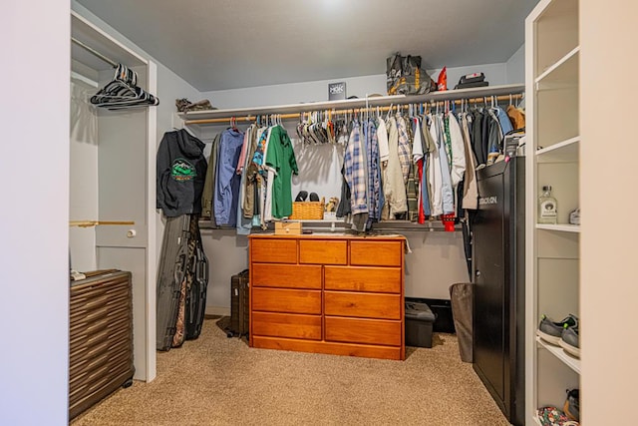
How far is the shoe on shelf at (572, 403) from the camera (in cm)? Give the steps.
Endpoints: (574, 388), (574, 421)
Physical size: about 14.2 cm
Size in the image = 421 - 388 = 33 px
Focal length: about 290 px
Distance = focal length * physical size / size in the image = 290 * 14.2 / 33 = 124.8 cm
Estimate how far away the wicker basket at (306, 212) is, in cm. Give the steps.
Endpoints: (291, 210), (324, 210)
Physical size: about 28.8 cm
Size in the image = 324 - 291 = 33 px
Distance = focal length * physical size / size in the image = 290 * 28.8 / 33 = 253.1 cm
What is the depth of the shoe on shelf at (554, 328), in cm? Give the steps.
Endpoints: (538, 325), (577, 325)
Physical size: about 17.4 cm
Size in the image = 577 - 538 = 39 px
Distance = focal length * physical size / size in the image = 290 * 17.4 / 39 = 129.4 cm
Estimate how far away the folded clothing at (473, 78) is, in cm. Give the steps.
Endpoints: (459, 80), (485, 77)
Physical size: about 22.1 cm
Size in the image = sqrt((485 - 459)^2 + (80 - 77)^2) = 26 px
Distance = focal length * physical size / size in the image = 290 * 22.1 / 26 = 246.5 cm
